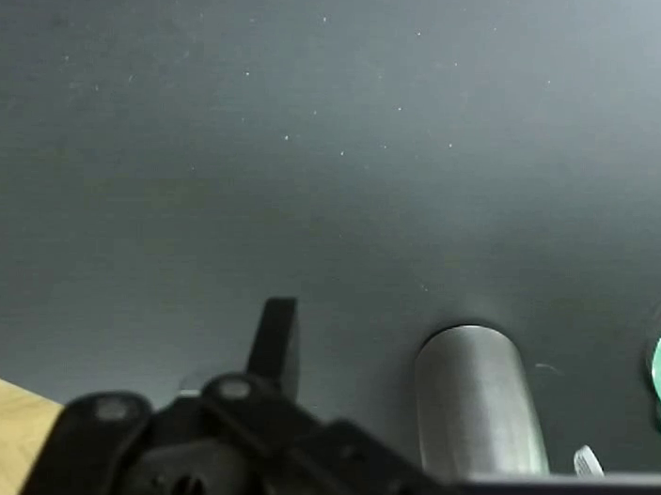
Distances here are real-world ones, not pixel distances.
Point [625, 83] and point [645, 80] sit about 14 mm from each other.
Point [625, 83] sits 504 mm from the camera.
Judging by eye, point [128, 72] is 533 mm from the camera.
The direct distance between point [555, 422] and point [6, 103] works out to 543 mm.
